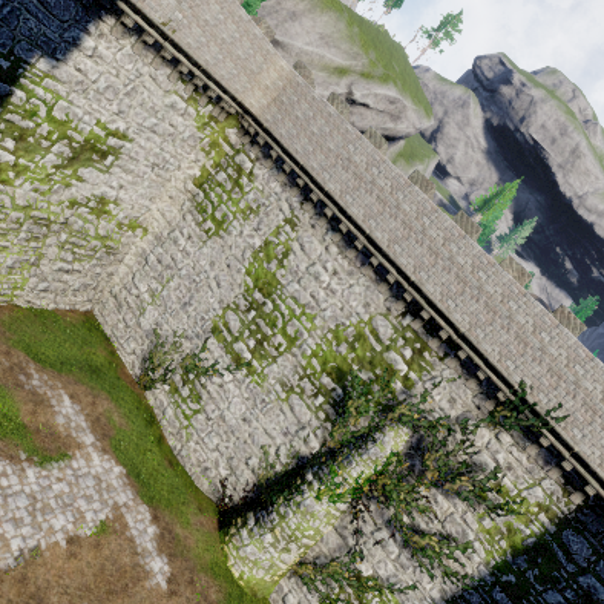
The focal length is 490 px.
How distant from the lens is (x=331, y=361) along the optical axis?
810 inches

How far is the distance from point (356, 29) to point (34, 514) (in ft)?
205

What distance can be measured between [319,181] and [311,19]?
153 ft

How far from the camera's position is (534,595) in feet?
54.8

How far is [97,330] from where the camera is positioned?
2520 cm

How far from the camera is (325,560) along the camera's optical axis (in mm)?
19756

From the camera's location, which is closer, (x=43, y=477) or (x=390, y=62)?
(x=43, y=477)

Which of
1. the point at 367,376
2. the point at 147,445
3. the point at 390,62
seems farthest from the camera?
the point at 390,62

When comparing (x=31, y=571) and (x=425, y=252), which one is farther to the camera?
(x=425, y=252)

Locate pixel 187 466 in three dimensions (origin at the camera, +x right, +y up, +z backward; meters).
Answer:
(-5.43, -7.87, -22.89)

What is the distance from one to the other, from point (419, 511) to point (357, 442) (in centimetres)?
337

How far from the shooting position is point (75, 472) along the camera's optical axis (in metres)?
17.8

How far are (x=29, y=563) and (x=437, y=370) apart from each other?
15.1 m

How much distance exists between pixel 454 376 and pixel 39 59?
1801 cm

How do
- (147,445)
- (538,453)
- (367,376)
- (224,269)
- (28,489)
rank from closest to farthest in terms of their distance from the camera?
(28,489) < (538,453) < (367,376) < (147,445) < (224,269)

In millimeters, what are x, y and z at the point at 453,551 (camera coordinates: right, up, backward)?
(5498, -9093, -17526)

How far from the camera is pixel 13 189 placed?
18903 mm

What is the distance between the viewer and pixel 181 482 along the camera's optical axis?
21319 mm

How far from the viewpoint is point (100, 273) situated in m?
24.7

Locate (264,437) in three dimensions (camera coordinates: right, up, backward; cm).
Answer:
(-167, -605, -2146)

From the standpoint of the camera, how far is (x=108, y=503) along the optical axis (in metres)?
17.9

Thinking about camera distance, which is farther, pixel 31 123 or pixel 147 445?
pixel 147 445

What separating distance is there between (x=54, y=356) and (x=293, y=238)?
11.7 m
